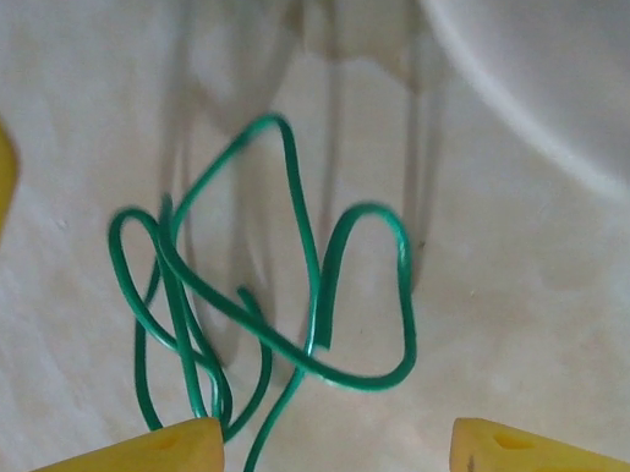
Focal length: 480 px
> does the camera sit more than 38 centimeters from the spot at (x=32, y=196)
no
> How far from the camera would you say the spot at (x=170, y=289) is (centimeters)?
14.5
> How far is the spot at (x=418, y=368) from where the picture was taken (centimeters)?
12.1
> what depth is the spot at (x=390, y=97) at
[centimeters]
12.2
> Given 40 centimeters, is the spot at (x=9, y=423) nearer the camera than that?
yes
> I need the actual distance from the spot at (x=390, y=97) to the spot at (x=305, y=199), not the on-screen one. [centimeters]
3.5
